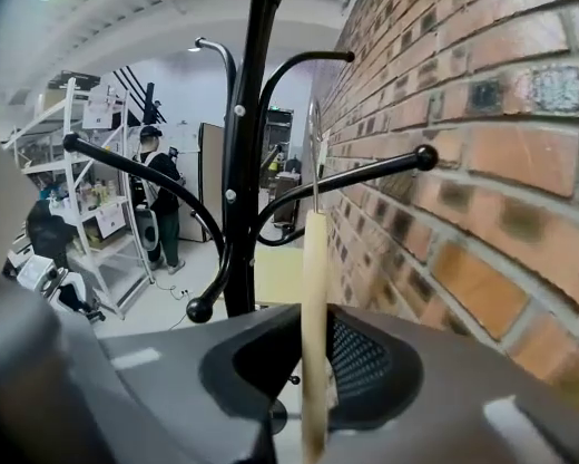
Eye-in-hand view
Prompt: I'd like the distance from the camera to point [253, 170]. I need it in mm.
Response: 198 millimeters.

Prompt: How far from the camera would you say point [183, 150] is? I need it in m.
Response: That's 2.046 meters.

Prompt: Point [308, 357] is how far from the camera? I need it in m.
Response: It's 0.094 meters away.

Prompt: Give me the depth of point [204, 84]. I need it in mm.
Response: Point [204, 84] sits about 3373 millimeters away.

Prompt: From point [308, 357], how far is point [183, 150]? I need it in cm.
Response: ~274.1 centimeters

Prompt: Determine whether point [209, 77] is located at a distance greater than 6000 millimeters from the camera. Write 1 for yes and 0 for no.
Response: 0

